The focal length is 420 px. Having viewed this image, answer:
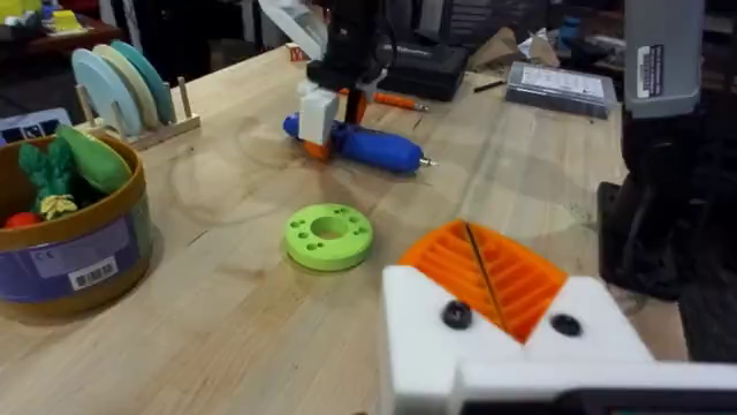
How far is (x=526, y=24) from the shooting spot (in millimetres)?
1635

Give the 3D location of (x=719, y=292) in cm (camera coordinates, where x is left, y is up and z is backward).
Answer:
(-123.5, -28.1, -146.3)

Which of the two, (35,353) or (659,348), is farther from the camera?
(659,348)

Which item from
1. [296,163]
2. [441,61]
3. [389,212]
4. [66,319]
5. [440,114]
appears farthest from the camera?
[441,61]

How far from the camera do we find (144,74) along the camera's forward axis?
0.53 meters

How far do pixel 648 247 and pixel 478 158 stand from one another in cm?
24.8

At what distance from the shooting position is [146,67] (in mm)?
538

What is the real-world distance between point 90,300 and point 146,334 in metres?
0.05

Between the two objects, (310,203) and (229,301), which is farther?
(310,203)

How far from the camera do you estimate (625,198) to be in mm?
446

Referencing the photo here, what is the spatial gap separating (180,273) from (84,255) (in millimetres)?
89

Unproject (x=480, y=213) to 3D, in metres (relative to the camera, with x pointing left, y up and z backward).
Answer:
(-0.137, -0.003, -0.496)

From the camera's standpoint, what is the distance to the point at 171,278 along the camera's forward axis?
37.7 centimetres

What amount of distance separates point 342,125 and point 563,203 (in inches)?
11.98

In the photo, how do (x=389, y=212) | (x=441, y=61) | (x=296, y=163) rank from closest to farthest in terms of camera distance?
1. (x=389, y=212)
2. (x=296, y=163)
3. (x=441, y=61)

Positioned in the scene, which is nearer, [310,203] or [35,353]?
[35,353]

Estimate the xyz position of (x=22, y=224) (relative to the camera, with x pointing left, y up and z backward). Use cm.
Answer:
(25.8, -0.9, -31.5)

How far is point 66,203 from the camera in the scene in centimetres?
32.4

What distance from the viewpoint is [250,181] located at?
0.51 m

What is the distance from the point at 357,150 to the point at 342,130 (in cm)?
3.6

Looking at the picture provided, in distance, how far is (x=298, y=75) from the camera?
2.757ft

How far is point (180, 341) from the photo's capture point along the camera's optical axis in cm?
32.5

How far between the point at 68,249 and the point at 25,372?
0.302ft
